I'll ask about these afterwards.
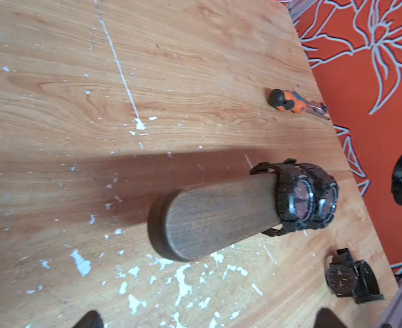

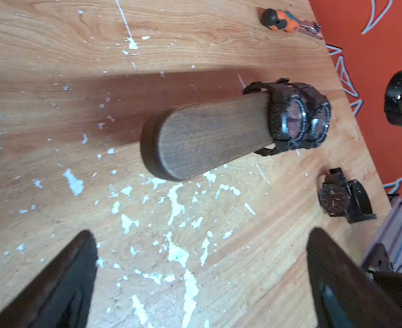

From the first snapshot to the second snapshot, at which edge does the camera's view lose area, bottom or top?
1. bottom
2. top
2
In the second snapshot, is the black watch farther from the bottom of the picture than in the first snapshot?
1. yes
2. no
1
